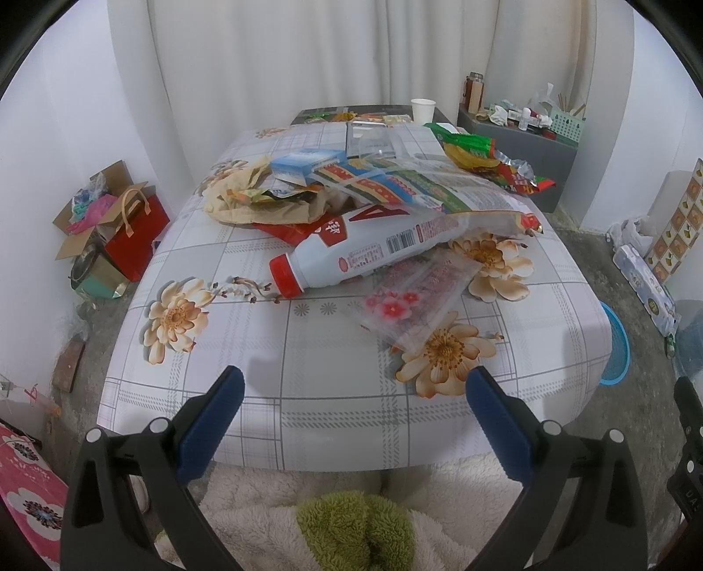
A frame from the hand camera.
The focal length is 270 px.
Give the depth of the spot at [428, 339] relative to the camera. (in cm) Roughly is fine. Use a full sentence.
In camera coordinates, the spot at [428, 339] has a depth of 21 cm.
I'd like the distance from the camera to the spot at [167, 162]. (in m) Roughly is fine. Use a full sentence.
The estimated depth of the spot at [167, 162] from the camera is 1.03 m.
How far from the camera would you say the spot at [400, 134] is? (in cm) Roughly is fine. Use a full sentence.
The camera is separated from the spot at [400, 134] by 50 cm.
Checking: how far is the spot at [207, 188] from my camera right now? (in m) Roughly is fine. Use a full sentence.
Along the camera's viewing axis, the spot at [207, 188] is 0.41 m out.
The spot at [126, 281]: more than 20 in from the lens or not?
Yes.
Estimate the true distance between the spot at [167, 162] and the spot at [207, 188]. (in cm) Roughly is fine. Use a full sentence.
Going straight from the spot at [167, 162] to the spot at [207, 188] covers 104 cm.
